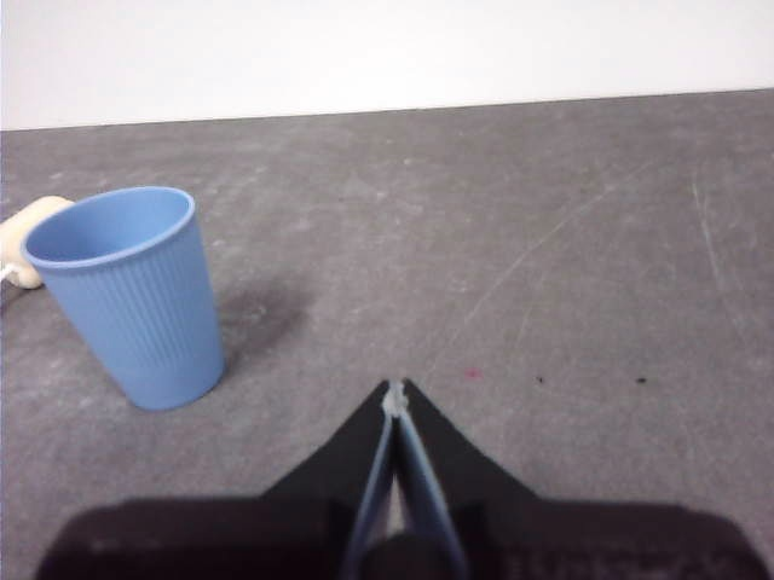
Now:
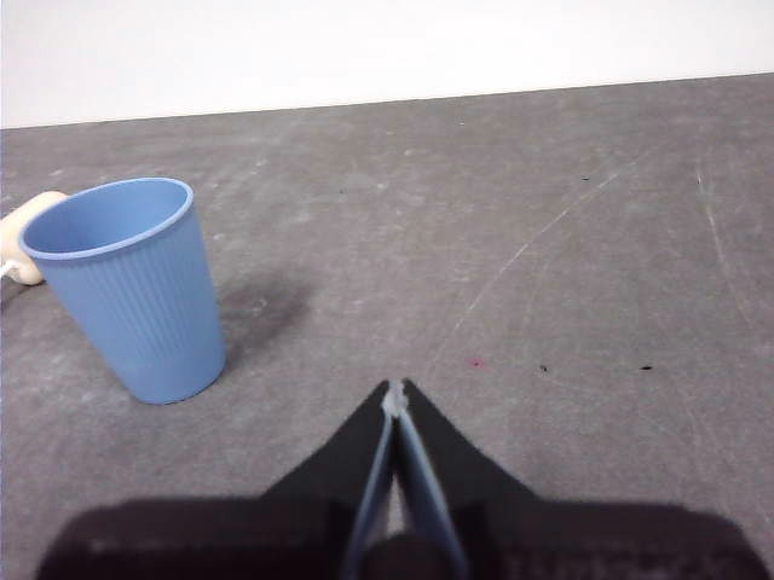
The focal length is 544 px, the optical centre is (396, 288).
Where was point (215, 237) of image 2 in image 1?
[215, 243]
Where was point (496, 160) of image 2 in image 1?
[494, 170]
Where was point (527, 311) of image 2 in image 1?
[524, 322]
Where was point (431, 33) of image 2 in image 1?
[431, 43]
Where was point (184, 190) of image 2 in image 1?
[186, 200]
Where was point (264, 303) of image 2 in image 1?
[263, 311]
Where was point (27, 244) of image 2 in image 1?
[28, 252]
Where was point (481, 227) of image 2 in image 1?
[479, 238]
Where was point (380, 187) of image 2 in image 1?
[379, 196]
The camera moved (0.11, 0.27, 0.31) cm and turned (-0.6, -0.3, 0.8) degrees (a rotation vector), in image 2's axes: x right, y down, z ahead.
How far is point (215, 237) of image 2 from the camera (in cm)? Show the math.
Same point in image 1: (215, 243)
Lens distortion: small
Corrected for the turn = (215, 243) rotated by (0.6, 0.3, -0.8) degrees = (217, 240)
Disparity in y = 240 − 237 = 3 px, too small to triangulate
Depth ≈ 46.9 cm
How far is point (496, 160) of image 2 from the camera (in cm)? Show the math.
Same point in image 1: (494, 170)
Lens distortion: small
Corrected for the turn = (494, 170) rotated by (0.6, 0.3, -0.8) degrees = (495, 163)
Disparity in y = 163 − 160 = 3 px, too small to triangulate
Depth ≈ 53.4 cm
